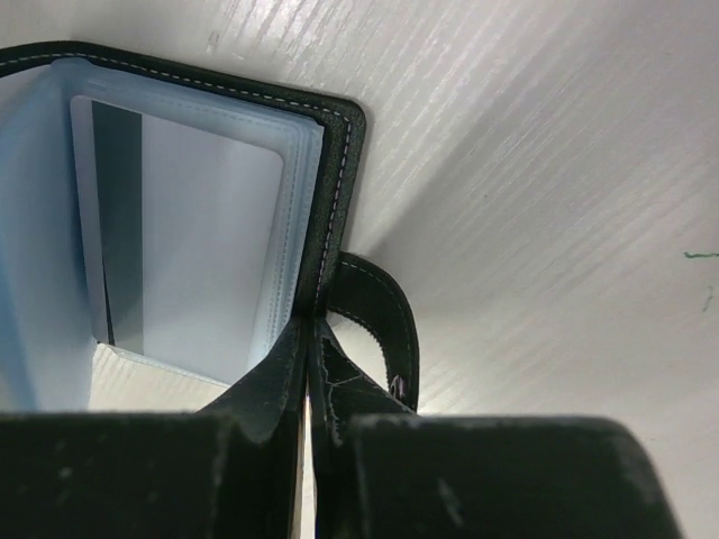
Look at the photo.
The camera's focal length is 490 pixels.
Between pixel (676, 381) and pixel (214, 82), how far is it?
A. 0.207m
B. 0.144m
B

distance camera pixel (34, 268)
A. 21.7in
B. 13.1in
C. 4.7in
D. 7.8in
C

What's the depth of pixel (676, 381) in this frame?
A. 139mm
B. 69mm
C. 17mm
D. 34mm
A

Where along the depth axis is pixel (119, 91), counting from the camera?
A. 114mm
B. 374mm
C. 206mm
A

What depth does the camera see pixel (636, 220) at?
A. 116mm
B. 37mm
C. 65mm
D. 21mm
A

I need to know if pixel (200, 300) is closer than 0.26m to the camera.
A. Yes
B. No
A

